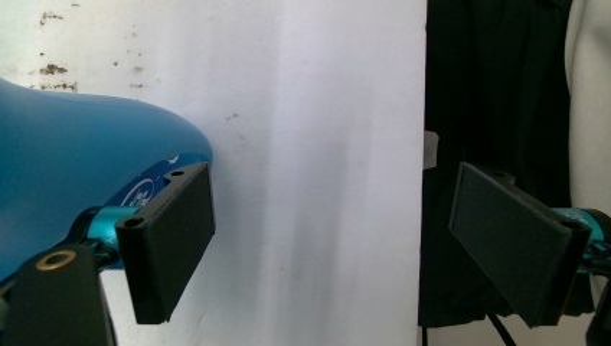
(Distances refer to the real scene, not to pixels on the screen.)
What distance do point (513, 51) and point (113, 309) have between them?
1.346 ft

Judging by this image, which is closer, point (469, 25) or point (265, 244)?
point (265, 244)

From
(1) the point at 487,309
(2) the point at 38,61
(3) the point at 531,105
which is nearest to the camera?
(2) the point at 38,61

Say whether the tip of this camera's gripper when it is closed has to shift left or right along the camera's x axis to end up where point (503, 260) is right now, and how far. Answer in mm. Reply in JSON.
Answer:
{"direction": "right", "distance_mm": 43}

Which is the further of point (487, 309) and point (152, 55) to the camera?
point (487, 309)

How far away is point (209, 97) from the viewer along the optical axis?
20.0cm

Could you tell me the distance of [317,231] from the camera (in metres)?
0.20

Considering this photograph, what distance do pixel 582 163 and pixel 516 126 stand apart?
0.06m

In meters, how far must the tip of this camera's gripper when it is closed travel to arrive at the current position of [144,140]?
0.08

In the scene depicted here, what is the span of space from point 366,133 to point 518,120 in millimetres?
209

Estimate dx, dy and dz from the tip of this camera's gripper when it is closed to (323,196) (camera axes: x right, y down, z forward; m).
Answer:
(0.002, 0.008, 0.087)

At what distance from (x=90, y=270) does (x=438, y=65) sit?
366mm

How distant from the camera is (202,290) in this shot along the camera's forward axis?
20.0 centimetres

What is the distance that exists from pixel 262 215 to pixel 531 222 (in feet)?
0.50

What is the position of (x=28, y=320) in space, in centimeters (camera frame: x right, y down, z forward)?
(-4.4, 2.3, 4.9)

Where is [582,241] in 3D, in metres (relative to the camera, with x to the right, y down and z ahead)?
(0.057, 0.014, 0.064)

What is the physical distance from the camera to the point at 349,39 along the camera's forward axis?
0.20 metres

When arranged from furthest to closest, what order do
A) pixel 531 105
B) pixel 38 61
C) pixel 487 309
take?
pixel 487 309, pixel 531 105, pixel 38 61

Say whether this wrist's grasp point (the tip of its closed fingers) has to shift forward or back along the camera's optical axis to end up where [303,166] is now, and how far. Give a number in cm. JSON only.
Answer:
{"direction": "forward", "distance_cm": 8.7}

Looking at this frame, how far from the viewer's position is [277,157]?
0.20 meters

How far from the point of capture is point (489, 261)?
8.8 cm

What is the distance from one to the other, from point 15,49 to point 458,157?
39.2 centimetres

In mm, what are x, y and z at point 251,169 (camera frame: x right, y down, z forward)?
(-35, -2, 200)

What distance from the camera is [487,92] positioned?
32.3cm

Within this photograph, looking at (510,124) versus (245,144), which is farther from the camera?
(510,124)

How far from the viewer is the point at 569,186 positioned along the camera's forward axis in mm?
295

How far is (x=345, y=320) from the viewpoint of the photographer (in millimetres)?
201
